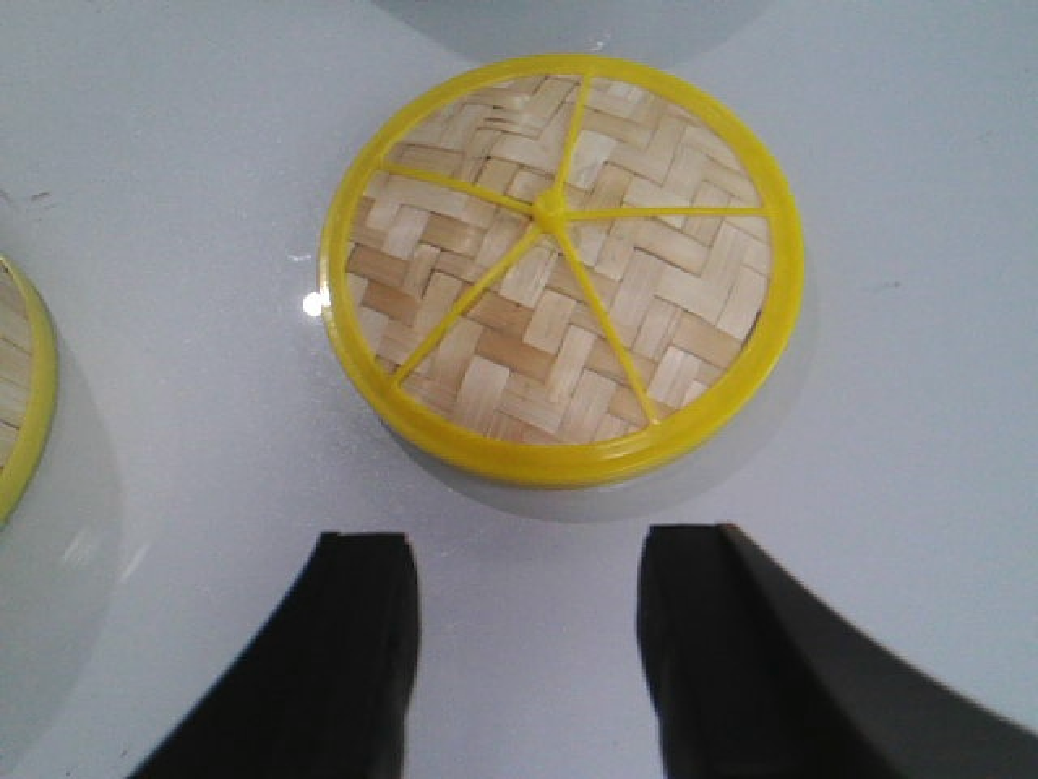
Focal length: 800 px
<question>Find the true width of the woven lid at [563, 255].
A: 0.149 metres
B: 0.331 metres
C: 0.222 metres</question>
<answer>C</answer>
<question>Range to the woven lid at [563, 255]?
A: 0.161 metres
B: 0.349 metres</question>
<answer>B</answer>
